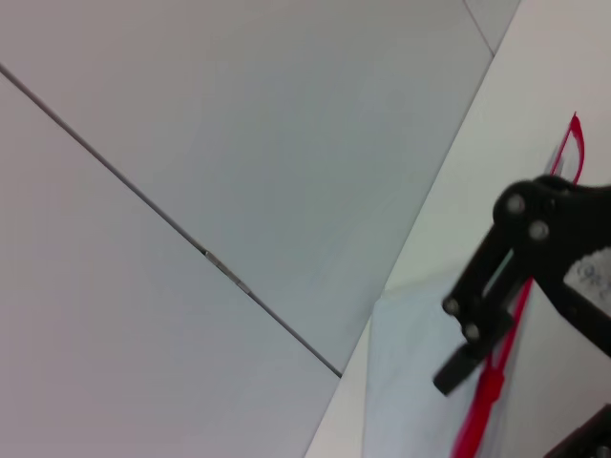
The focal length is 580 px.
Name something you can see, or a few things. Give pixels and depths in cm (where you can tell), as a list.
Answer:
- red document bag [410, 383]: 43.3 cm
- zipper [476, 420]
- grey panelled wall [191, 190]: 38.6 cm

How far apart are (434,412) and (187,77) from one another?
282mm

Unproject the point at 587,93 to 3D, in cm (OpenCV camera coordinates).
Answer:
(26.5, -12.7, 54.1)

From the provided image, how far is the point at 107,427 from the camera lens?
342 mm

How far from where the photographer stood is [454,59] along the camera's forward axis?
2.007ft

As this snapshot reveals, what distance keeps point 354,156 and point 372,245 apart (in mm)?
81

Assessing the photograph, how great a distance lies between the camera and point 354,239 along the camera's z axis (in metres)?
0.498

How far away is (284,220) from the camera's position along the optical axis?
0.443m

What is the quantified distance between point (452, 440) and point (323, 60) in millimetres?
301

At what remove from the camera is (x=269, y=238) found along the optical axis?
432 mm

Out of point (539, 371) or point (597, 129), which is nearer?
point (539, 371)

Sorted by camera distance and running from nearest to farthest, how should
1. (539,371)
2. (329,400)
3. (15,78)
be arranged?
(15,78) → (539,371) → (329,400)

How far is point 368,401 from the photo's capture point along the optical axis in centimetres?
44.6

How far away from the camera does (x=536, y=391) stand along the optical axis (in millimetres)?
376

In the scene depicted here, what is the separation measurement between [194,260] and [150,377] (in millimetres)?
79

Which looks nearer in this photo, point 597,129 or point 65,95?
point 65,95

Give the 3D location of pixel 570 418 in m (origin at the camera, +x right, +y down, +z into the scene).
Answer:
(0.162, 0.112, 0.351)

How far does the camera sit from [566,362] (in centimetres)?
37.6
